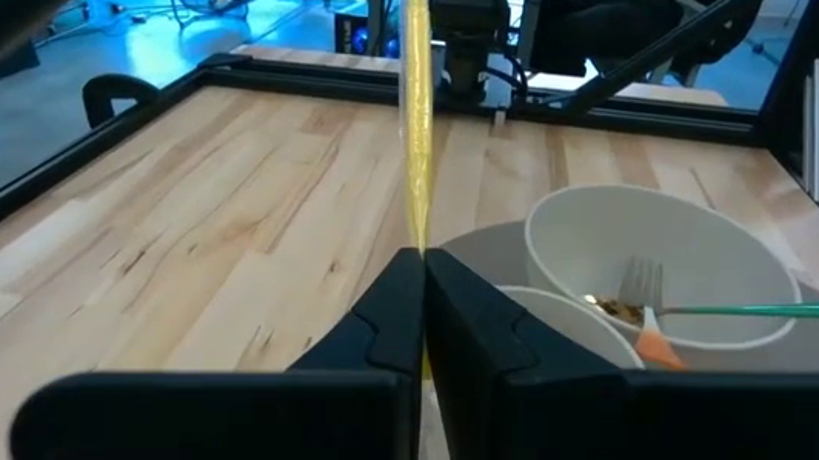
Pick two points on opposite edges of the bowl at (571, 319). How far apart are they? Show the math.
True size ~ 5.5 cm
Edges: (517, 286), (639, 359)
Apparent size = sqrt((639 - 517)**2 + (359 - 286)**2) = 142 px
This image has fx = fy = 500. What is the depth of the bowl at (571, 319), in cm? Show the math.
Depth = focal length * true size / apparent size = 500 * 5.5 / 142 = 19.4 cm
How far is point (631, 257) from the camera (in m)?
0.355
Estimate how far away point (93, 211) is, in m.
0.452
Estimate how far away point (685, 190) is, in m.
0.498
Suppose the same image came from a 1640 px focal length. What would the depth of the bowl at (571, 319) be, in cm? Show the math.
Depth = focal length * true size / apparent size = 1640 * 5.5 / 142 = 63.5 cm
